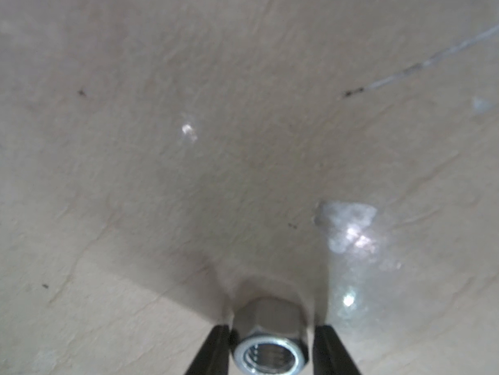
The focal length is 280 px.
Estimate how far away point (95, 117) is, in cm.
6.5
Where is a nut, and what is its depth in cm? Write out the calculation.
Pixel: (269, 324)
Endpoints: (232, 339), (306, 339)
Size in pixels = 306 − 232 = 74 px
Actual size ≈ 2.2 cm
Depth = focal length × actual size / size in pixels = 280 × 2.2 / 74 = 8.3 cm
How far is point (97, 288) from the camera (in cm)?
9.1
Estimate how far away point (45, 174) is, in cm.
7.2
